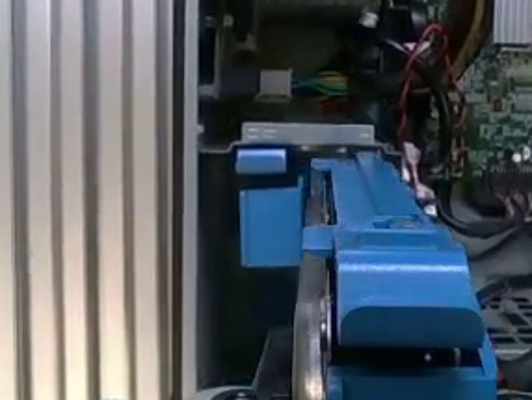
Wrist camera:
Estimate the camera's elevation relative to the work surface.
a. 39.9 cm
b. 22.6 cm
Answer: a.
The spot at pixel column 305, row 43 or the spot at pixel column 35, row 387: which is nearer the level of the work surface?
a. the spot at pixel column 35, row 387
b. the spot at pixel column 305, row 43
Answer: a.
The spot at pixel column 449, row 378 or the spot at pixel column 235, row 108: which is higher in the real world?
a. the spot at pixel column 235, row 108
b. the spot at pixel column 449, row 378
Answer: b.
